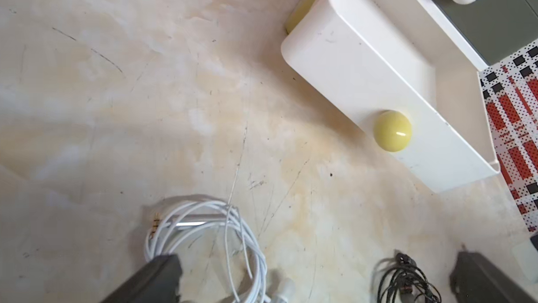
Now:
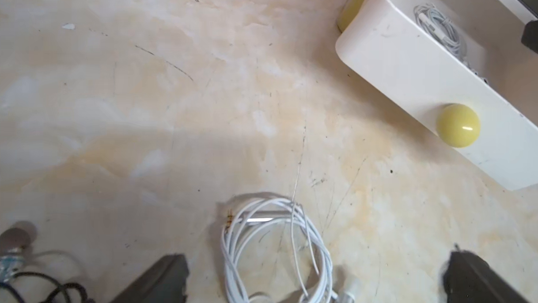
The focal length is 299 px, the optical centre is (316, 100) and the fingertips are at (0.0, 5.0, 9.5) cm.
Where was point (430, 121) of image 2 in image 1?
[369, 126]
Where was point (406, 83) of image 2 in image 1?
[348, 88]
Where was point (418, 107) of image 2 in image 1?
[358, 112]
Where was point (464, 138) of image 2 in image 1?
[397, 143]
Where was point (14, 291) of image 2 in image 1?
out of view
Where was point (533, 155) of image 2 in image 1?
[456, 161]
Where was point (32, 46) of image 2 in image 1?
out of view
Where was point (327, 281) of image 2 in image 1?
[260, 286]
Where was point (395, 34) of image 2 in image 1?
[339, 40]
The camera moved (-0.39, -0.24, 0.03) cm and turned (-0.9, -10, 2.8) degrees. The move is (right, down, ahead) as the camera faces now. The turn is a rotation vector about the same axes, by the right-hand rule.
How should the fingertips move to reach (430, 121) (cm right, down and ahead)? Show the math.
In image 1: (369, 126)
Lens distortion: small
Without the rotation = (369, 126) rotated by (0.9, 10, -2.8) degrees = (426, 118)
Shift in x = 426 - 430 = -4 px, too small to triangulate
Depth by eye: about 23.1 cm
Right of the camera: about 8.9 cm
Down from the camera: about 1.5 cm
Offset = (right, down, depth) - fingertips = (8.9, 1.5, 23.1) - (0.0, 5.0, 9.5) = (8.9, -3.5, 13.6) cm
Would closing now pinch that exact spot? no
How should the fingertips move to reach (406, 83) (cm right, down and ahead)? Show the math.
In image 1: (348, 88)
Lens distortion: small
Without the rotation = (348, 88) rotated by (0.9, 10, -2.8) degrees = (402, 80)
Shift in x = 402 - 406 = -4 px, too small to triangulate
Depth by eye: about 21.7 cm
Right of the camera = (x - centre x) * depth / focal length = (406 - 316) * 21.7 / 299 = 6.5 cm
Down from the camera = (y - centre y) * depth / focal length = (83 - 100) * 21.7 / 299 = -1.2 cm
Offset = (right, down, depth) - fingertips = (6.5, -1.2, 21.7) - (0.0, 5.0, 9.5) = (6.5, -6.2, 12.2) cm
Would closing now pinch that exact spot? no
